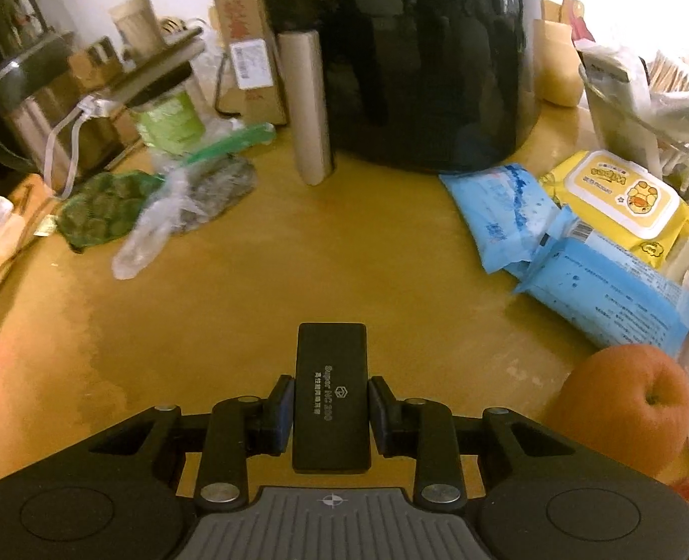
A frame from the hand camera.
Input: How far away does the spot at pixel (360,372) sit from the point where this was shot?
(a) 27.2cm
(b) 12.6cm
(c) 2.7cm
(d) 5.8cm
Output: b
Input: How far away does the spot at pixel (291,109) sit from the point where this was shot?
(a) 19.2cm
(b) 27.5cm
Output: b
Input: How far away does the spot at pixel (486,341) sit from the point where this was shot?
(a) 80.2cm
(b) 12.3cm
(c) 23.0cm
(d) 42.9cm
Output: c
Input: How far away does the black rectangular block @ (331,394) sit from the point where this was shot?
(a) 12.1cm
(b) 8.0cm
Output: a
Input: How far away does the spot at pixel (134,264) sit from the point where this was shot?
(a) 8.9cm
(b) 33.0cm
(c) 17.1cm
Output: b
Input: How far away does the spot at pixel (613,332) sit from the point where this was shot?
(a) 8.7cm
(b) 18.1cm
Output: b
